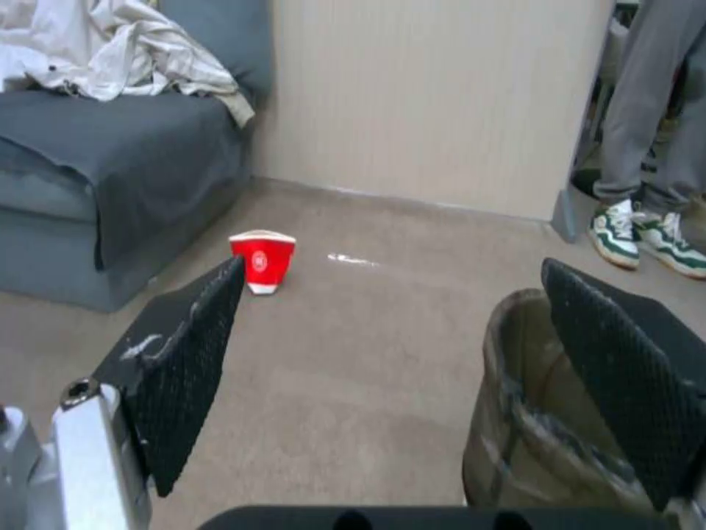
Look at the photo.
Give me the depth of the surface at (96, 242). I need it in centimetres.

63.4 centimetres

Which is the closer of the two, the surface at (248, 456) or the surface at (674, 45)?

The surface at (248, 456)

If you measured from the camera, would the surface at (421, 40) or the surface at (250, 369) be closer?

The surface at (250, 369)

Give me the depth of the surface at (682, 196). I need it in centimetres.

113.5 centimetres

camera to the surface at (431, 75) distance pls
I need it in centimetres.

121.5 centimetres

